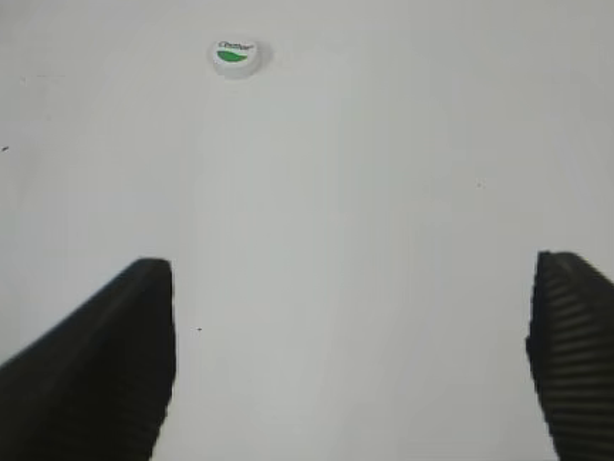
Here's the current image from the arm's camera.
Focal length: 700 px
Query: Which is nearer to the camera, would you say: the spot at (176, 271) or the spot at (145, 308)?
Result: the spot at (145, 308)
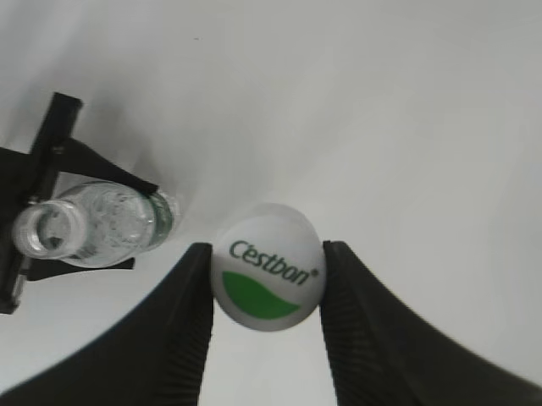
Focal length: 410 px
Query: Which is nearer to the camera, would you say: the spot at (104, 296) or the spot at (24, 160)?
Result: the spot at (24, 160)
